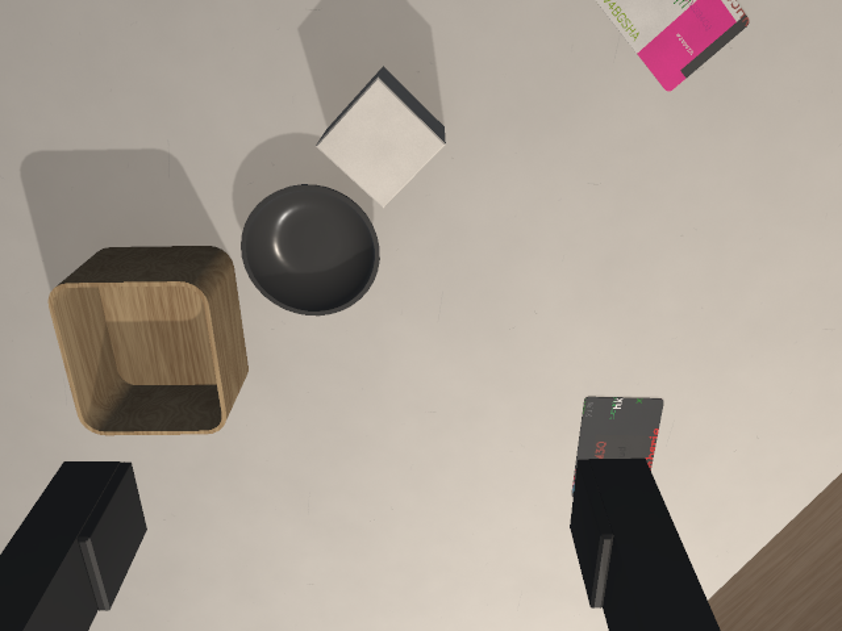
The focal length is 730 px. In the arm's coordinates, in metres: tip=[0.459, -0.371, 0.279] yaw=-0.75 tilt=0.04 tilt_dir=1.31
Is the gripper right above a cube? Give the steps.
Cube: at (383, 137)
Going straight down, the gripper lands at: (410, 127)
Gap right in the picture ≈ -0.014 m
Gap up in the picture ≈ -0.005 m
Picture right, in the arm's axes = (cos(yaw), sin(yaw)) = (cos(-0.75), sin(-0.75)) = (0.732, -0.682)
Picture up, in the arm's axes = (-sin(yaw), cos(yaw)) = (0.682, 0.732)
Move = gap right * picture right + gap up * picture up = -0.014 * (0.732, -0.682) + (-0.005) * (0.682, 0.732) = (-0.014, 0.006) m
Goal = tip + move = (0.459, -0.371) + (-0.014, 0.006) = (0.445, -0.365) m
Length of the move = sqrt((-0.014)^2 + 0.006^2) = 0.015 m
Lined up (within 0.02 m)? 0.015 < 0.02, so yes
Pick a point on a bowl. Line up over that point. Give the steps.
Bowl: at (311, 250)
Going straight down, the gripper lands at: (410, 127)
Gap right in the picture ≈ -0.063 m
Gap up in the picture ≈ -0.083 m
Picture right, in the arm's axes = (cos(yaw), sin(yaw)) = (cos(-0.75), sin(-0.75)) = (0.732, -0.682)
Picture up, in the arm's axes = (-sin(yaw), cos(yaw)) = (0.682, 0.732)
Move = gap right * picture right + gap up * picture up = -0.063 * (0.732, -0.682) + (-0.083) * (0.682, 0.732) = (-0.103, -0.018) m
Goal = tip + move = (0.459, -0.371) + (-0.103, -0.018) = (0.356, -0.389) m
Length of the move = sqrt((-0.103)^2 + (-0.018)^2) = 0.105 m
Lined up to begin with (within 0.02 m)? 0.105 >= 0.02, so no
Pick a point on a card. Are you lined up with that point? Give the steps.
Card: at (619, 429)
Going straight down, the gripper lands at: (410, 127)
Gap right in the picture ≈ 0.140 m
Gap up in the picture ≈ -0.215 m
Picture right, in the arm's axes = (cos(yaw), sin(yaw)) = (cos(-0.75), sin(-0.75)) = (0.732, -0.682)
Picture up, in the arm's axes = (-sin(yaw), cos(yaw)) = (0.682, 0.732)
Move = gap right * picture right + gap up * picture up = 0.140 * (0.732, -0.682) + (-0.215) * (0.682, 0.732) = (-0.044, -0.253) m
Goal = tip + move = (0.459, -0.371) + (-0.044, -0.253) = (0.415, -0.624) m
Length of the move = sqrt((-0.044)^2 + (-0.253)^2) = 0.257 m
Lined up (within 0.02 m)? 0.257 >= 0.02, so no
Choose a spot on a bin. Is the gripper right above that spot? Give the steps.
Bin: at (151, 339)
Going straight down, the gripper lands at: (410, 127)
Gap right in the picture ≈ -0.172 m
Gap up in the picture ≈ -0.145 m
Picture right, in the arm's axes = (cos(yaw), sin(yaw)) = (cos(-0.75), sin(-0.75)) = (0.732, -0.682)
Picture up, in the arm's axes = (-sin(yaw), cos(yaw)) = (0.682, 0.732)
Move = gap right * picture right + gap up * picture up = -0.172 * (0.732, -0.682) + (-0.145) * (0.682, 0.732) = (-0.225, 0.011) m
Goal = tip + move = (0.459, -0.371) + (-0.225, 0.011) = (0.234, -0.360) m
Length of the move = sqrt((-0.225)^2 + 0.011^2) = 0.225 m
Lined up (within 0.02 m)? 0.225 >= 0.02, so no
